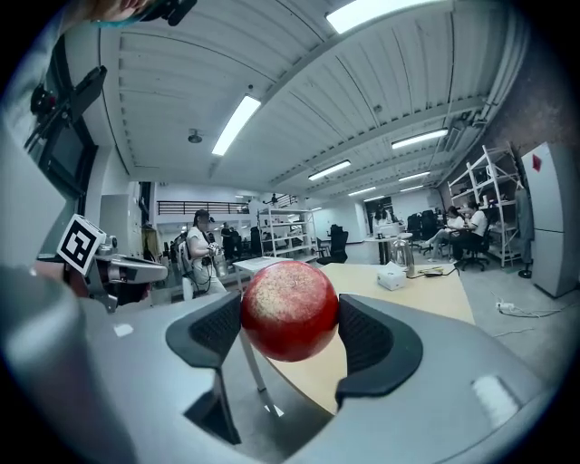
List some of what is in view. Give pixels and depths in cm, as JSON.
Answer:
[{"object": "red apple", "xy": [287, 310], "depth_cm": 6.7}]

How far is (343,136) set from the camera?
2.330 meters

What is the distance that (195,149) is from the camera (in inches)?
80.25

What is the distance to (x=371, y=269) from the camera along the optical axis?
2.909 ft

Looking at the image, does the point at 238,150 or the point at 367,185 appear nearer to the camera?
the point at 238,150

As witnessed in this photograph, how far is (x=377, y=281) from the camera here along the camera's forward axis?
647 mm

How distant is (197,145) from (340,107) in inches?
97.56

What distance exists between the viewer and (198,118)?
1.416 m

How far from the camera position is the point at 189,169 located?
258.9 cm

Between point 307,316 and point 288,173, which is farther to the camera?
point 288,173

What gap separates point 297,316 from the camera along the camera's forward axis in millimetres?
66

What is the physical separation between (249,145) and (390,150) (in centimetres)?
345.9

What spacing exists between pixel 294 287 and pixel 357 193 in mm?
5845

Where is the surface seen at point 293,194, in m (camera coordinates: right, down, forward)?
(0.103, -1.251, 4.974)

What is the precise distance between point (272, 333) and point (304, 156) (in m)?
3.438

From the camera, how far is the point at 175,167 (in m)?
2.358

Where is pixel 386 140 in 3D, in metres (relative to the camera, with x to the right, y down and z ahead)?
(2.169, -1.991, 2.402)

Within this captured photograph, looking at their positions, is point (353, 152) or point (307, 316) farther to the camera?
point (353, 152)
